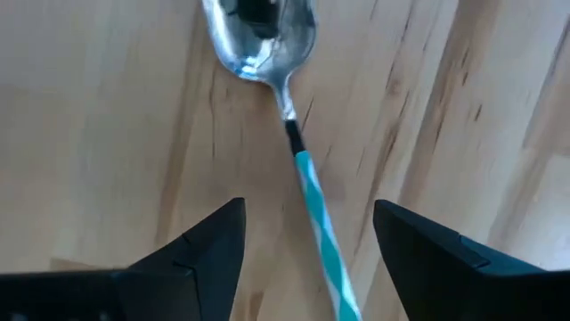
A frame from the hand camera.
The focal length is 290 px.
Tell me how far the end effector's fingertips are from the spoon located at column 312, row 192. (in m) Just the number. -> 0.007
